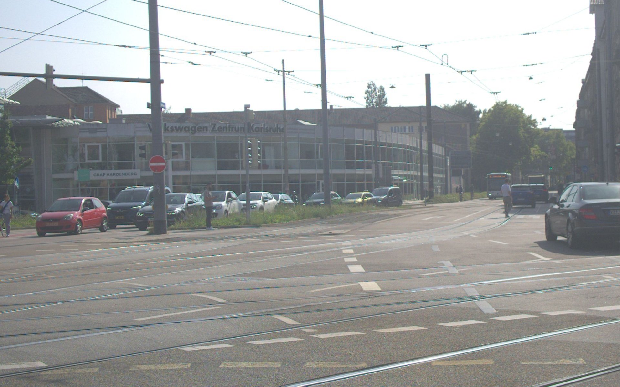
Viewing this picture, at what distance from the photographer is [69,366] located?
947 cm

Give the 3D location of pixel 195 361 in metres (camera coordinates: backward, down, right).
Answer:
(-9.43, 1.46, -0.96)

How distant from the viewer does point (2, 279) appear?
64.6 ft

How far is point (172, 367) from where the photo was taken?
30.3 ft

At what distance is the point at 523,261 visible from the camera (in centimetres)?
2110

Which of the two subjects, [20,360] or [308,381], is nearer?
[308,381]

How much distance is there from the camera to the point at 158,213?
4452cm

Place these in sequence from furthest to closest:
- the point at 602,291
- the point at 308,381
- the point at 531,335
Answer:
the point at 602,291
the point at 531,335
the point at 308,381

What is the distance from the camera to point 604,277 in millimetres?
17235

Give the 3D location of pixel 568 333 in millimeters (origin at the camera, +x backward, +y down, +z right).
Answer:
(-10742, 1395, 2525)

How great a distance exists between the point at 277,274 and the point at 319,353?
9.53 metres

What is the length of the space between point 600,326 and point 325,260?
1189 centimetres

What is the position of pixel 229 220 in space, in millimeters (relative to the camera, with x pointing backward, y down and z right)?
(-44494, 1251, -3167)

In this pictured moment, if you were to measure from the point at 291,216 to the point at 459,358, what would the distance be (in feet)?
128

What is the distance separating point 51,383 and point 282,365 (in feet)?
6.08

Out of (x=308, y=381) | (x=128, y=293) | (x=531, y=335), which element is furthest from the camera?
(x=128, y=293)

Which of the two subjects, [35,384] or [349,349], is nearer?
[35,384]

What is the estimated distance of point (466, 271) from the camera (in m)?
19.0

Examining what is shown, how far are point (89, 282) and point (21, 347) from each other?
24.9 ft

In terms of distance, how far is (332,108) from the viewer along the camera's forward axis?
60.0 metres

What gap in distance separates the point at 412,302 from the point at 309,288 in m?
2.79

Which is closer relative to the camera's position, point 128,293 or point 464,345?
point 464,345

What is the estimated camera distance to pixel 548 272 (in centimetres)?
1843
